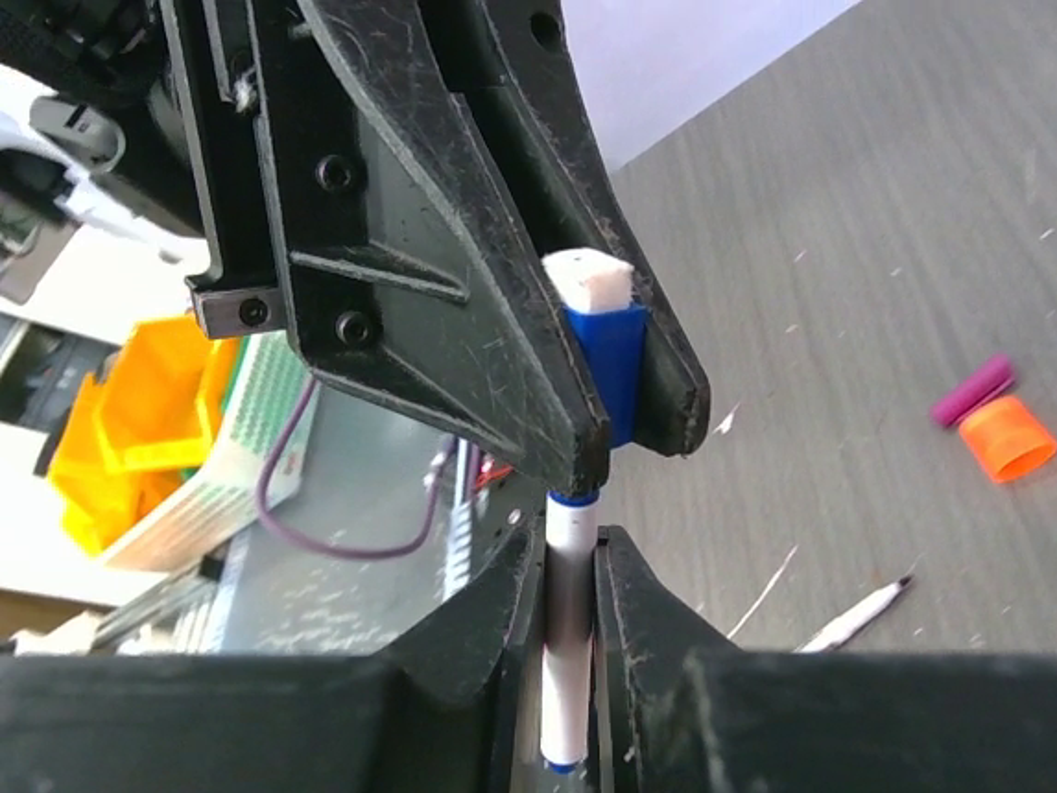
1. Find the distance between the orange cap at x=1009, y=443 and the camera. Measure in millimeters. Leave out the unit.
307
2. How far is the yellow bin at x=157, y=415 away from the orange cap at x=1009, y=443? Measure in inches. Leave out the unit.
31.9
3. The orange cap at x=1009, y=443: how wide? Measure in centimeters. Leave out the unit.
2.8
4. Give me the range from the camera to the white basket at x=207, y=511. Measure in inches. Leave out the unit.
29.4
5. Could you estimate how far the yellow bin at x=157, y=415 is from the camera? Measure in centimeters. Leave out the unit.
79.2
